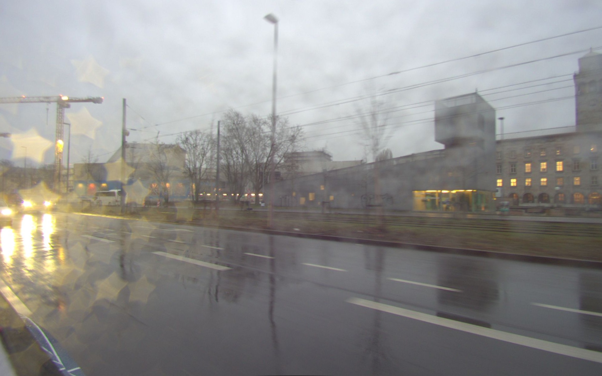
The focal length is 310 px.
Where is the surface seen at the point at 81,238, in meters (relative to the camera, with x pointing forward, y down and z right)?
(11.27, 1.82, -7.72)

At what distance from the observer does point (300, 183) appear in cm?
5419

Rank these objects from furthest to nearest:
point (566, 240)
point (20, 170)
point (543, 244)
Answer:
point (20, 170), point (566, 240), point (543, 244)

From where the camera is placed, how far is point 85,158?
29.7 meters

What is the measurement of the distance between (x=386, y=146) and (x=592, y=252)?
5.92 meters

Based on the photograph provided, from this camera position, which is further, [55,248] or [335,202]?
[335,202]

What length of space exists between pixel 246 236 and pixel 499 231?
9.76 m

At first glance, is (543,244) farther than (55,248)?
No

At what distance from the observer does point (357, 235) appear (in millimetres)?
10719

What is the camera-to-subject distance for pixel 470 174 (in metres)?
35.8

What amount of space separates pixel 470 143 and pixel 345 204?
60.3 ft

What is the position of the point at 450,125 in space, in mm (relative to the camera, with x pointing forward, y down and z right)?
(37523, -7196, 18451)

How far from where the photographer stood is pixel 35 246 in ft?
32.1

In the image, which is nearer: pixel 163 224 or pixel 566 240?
pixel 566 240

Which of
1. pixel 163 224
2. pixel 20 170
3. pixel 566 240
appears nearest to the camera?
pixel 566 240

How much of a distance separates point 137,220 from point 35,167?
120 ft

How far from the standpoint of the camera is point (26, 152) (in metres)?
45.9

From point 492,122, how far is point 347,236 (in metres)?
40.1

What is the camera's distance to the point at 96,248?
30.0ft

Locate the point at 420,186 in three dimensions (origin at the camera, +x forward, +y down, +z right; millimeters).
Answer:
(39717, -73, 15816)

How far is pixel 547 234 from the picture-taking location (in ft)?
35.0

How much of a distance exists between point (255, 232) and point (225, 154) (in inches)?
1937

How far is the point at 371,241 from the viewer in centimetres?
925
